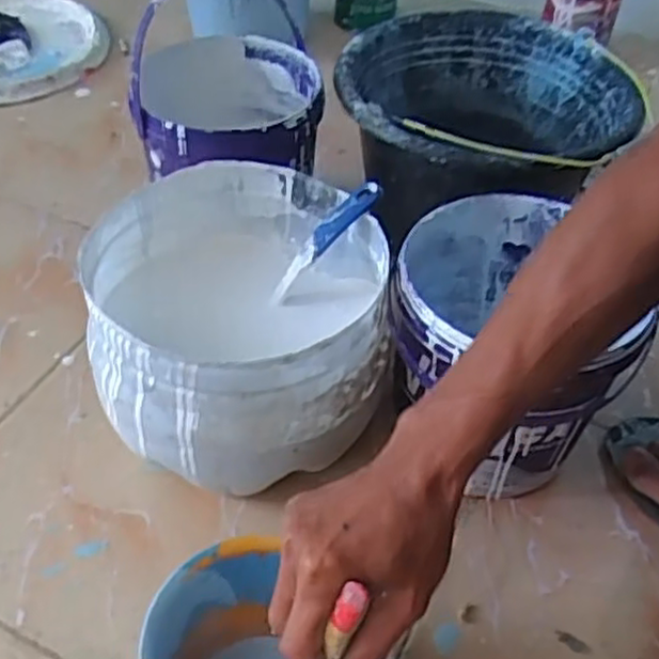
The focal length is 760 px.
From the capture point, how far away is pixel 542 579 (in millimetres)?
593

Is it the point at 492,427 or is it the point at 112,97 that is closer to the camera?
the point at 492,427

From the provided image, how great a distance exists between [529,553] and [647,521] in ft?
0.354

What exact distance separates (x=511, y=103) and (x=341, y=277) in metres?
0.346

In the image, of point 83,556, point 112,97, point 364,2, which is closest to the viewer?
point 83,556

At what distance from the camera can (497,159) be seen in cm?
67.6

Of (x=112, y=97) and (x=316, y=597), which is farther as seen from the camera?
(x=112, y=97)

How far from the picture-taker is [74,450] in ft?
2.124

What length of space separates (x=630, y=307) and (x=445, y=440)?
0.413ft

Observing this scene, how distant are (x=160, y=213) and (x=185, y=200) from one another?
0.077ft

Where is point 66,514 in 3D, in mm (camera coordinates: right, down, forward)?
(-215, 152, 605)

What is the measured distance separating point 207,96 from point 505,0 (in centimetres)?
87.9

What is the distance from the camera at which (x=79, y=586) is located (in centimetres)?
56.7

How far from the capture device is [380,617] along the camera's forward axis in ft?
1.239

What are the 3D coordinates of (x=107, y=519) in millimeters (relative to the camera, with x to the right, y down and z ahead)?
(-182, 156, 605)

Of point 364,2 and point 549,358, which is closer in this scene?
point 549,358

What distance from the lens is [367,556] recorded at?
0.367 metres

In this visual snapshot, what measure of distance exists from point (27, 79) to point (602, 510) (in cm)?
88.0

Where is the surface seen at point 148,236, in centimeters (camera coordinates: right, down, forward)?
(-15.6, -7.9, 65.0)

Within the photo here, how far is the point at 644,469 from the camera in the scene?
63.3 centimetres

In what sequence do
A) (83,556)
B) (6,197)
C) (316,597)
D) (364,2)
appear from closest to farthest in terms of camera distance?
(316,597)
(83,556)
(6,197)
(364,2)

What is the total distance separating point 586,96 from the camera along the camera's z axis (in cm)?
83.6

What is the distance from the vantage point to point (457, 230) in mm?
632
